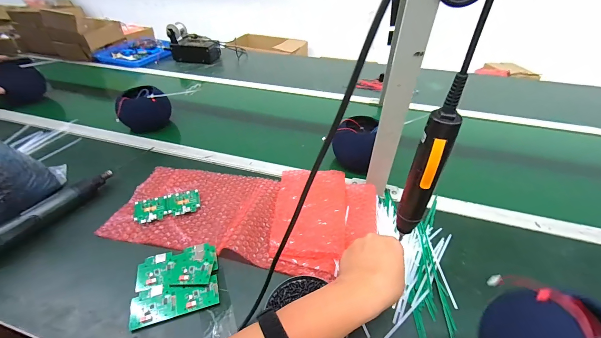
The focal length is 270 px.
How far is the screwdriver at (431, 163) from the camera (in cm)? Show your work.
Edges: (463, 73), (403, 234)
Physical size parallel to the image plane ≈ 19.7 cm
Size in pixels = √((463 − 403)² + (234 − 73)²) = 172 px
Distance = focal length × physical size / size in pixels = 270 × 19.7 / 172 = 30.9 cm
